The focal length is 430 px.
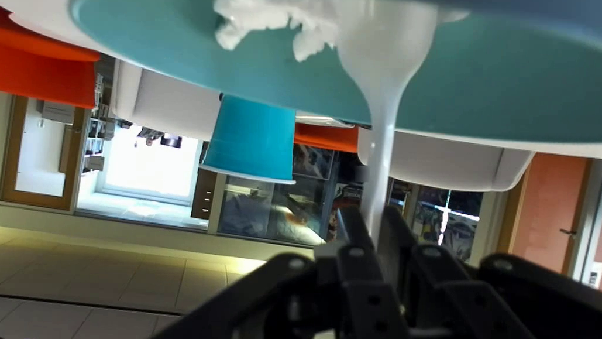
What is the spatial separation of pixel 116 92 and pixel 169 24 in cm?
129.3

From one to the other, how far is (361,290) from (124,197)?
6.97 m

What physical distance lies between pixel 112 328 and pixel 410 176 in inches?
135.90

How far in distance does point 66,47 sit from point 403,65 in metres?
3.17

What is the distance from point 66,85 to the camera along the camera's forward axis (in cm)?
306.1

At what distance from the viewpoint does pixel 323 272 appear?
125 mm

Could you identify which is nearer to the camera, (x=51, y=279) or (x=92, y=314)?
(x=92, y=314)

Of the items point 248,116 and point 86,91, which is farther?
point 86,91

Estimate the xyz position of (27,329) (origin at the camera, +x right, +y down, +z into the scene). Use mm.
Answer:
(-2306, 1354, 3518)

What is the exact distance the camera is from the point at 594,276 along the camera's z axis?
11.751ft

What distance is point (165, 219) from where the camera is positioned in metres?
6.08

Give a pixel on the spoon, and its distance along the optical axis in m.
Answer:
(382, 109), 0.156 m

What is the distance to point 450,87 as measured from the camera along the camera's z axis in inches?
7.90

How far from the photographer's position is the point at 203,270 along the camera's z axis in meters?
5.64

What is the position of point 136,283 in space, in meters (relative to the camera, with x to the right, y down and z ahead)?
(-1.913, 1.317, 4.883)

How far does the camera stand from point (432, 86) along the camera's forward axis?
204 mm

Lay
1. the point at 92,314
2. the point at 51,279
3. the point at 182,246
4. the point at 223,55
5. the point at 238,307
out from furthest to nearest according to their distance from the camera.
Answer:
the point at 182,246 → the point at 51,279 → the point at 92,314 → the point at 223,55 → the point at 238,307

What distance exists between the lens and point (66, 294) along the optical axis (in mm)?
4292

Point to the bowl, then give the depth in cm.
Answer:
[497,92], 19.0 cm
